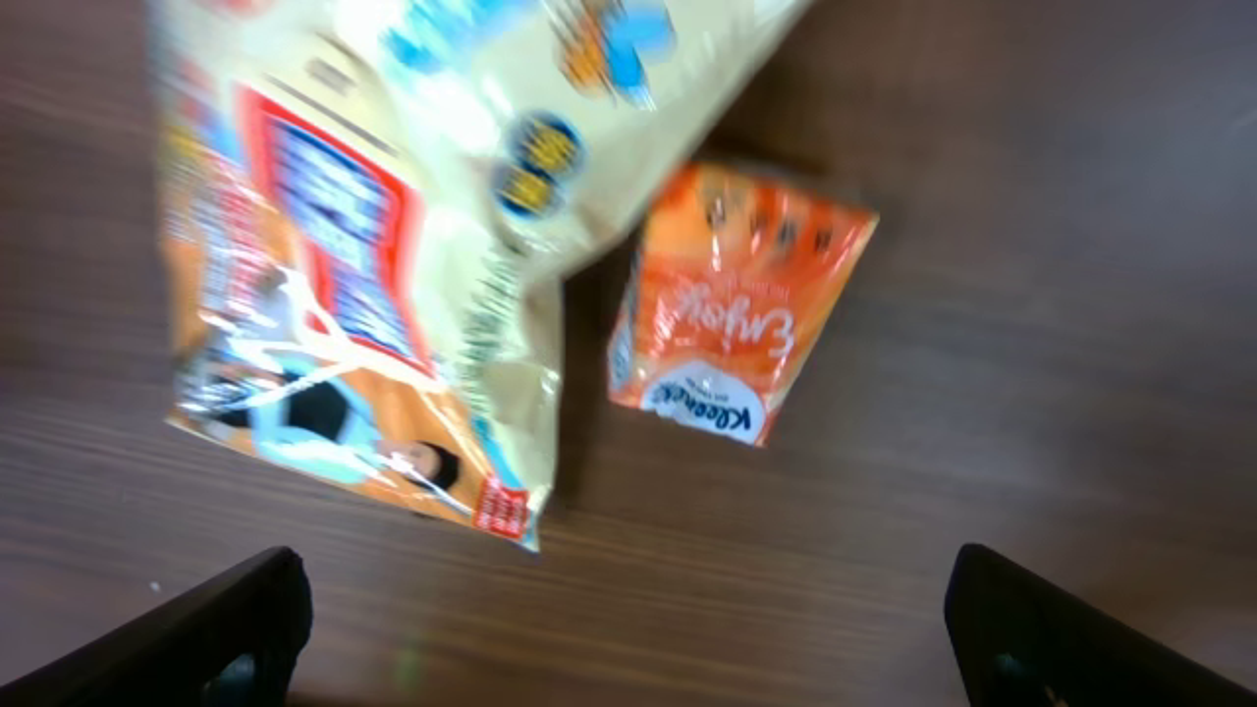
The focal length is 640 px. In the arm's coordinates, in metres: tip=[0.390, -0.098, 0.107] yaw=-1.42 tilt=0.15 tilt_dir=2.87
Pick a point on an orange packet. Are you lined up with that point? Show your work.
Orange packet: pixel (753, 248)
Where the gripper would land: (647, 307)
Offset right in the image ≈ 0.024 m
Offset up in the image ≈ 0.018 m
Image right, in the arm's axes = (cos(yaw), sin(yaw)) = (cos(-1.42), sin(-1.42)) = (0.150, -0.989)
Image up, in the arm's axes = (-sin(yaw), cos(yaw)) = (0.989, 0.150)
Move = offset right × image right + offset up × image up = 0.024 × (0.150, -0.989) + 0.018 × (0.989, 0.150) = (0.021, -0.021) m
Target = tip + move = (0.390, -0.098) + (0.021, -0.021) = (0.411, -0.119) m
Distance to move = √(0.021² + (-0.021)²) = 0.030 m
Lined up (within 0.02 m)? 0.030 ≥ 0.02, so no
